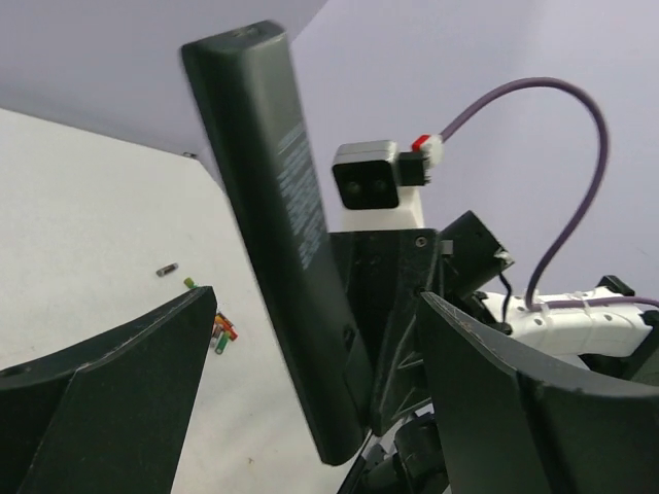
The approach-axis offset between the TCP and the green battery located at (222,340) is 17.6 cm.
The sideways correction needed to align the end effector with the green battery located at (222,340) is 14.2 cm left.
